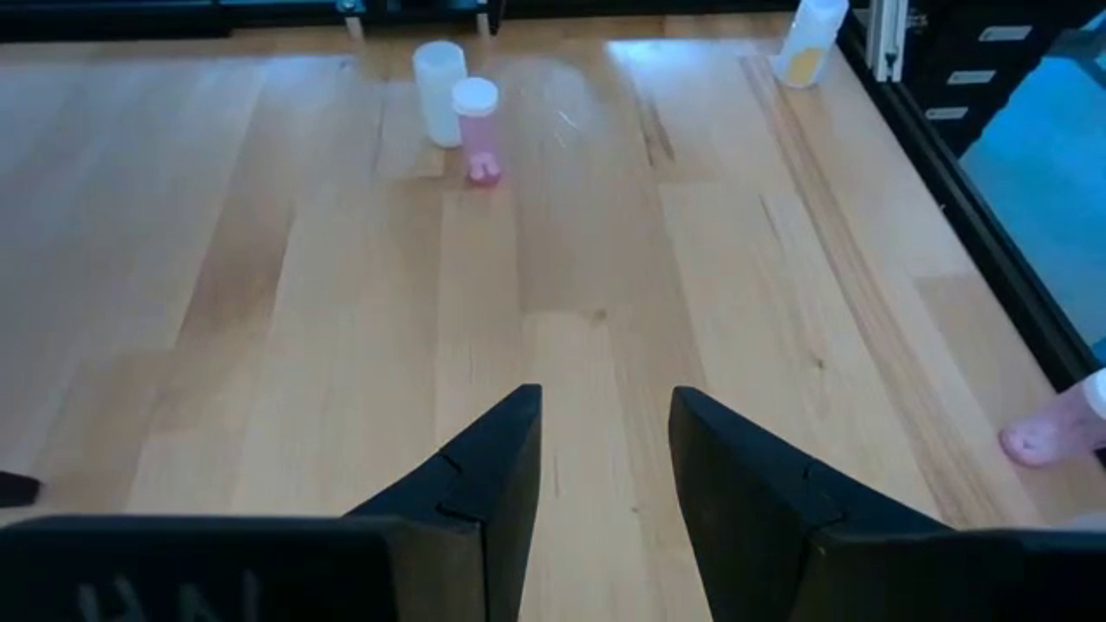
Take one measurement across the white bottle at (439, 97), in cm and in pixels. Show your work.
True span ≈ 6.5 cm
Edge pixels: (439, 42), (439, 145)
Span in the image = 145 - 42 = 103 px
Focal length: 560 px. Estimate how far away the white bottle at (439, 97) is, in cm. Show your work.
Distance = focal length * true span / span in the image = 560 * 6.5 / 103 = 35.3 cm
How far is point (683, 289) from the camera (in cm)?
32.6
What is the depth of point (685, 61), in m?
0.449
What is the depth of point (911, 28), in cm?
52.5
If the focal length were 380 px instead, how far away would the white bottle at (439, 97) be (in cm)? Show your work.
Distance = focal length * true span / span in the image = 380 * 6.5 / 103 = 24.0 cm
